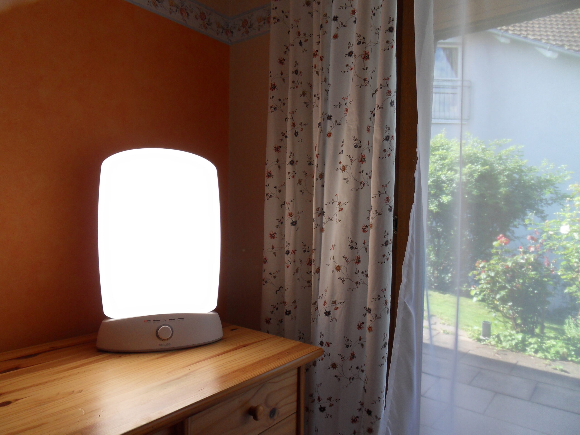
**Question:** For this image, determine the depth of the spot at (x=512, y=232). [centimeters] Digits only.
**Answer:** 125.2

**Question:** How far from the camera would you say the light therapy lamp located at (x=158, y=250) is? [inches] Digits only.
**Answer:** 49.4

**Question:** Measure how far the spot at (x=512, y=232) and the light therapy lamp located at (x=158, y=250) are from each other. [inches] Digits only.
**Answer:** 34.1

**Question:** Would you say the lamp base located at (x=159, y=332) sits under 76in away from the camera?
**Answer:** Yes.

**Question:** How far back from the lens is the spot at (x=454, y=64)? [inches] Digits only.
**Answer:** 52.2

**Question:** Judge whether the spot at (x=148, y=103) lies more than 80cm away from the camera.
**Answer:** Yes.

